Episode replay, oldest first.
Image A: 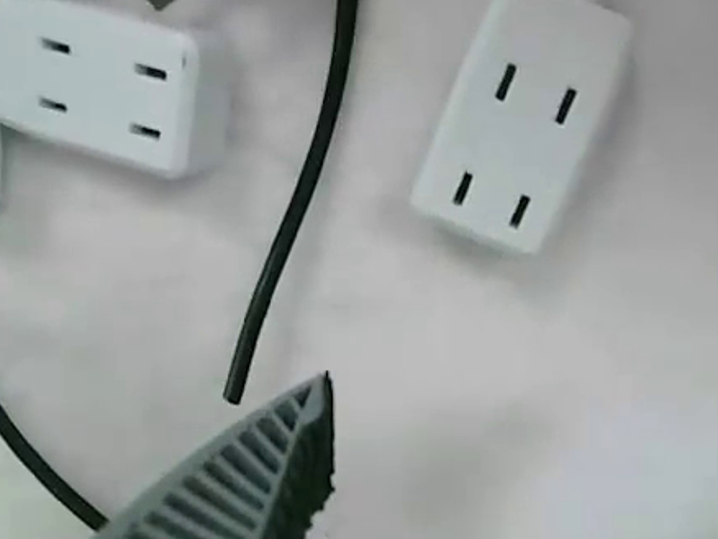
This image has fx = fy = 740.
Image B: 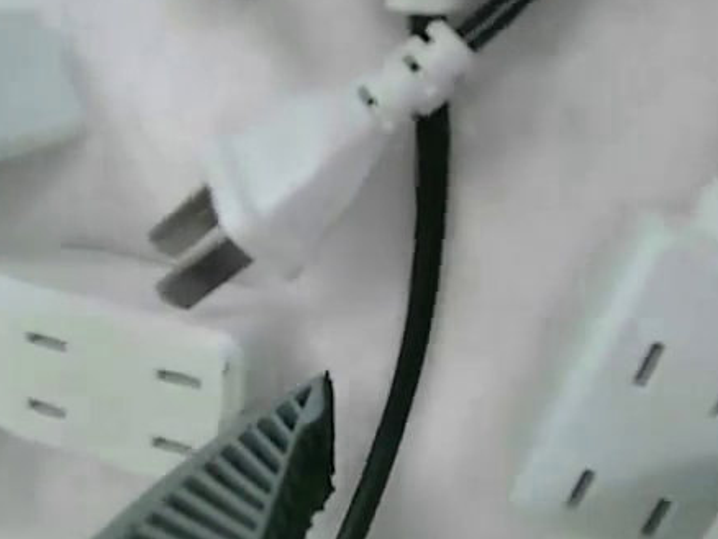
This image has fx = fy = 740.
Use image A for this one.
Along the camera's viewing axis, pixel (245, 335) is 17.9 cm out.
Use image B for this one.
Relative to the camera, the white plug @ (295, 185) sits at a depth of 9.9 cm.
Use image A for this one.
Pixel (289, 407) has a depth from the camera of 11.4 cm.
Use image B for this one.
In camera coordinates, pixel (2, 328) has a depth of 11.4 cm.
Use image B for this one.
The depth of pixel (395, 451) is 13.0 cm.
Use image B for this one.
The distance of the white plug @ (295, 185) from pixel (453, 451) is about 6.1 cm.
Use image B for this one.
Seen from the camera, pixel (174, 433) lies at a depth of 11.5 cm.
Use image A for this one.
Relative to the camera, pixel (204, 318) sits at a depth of 19.0 cm.
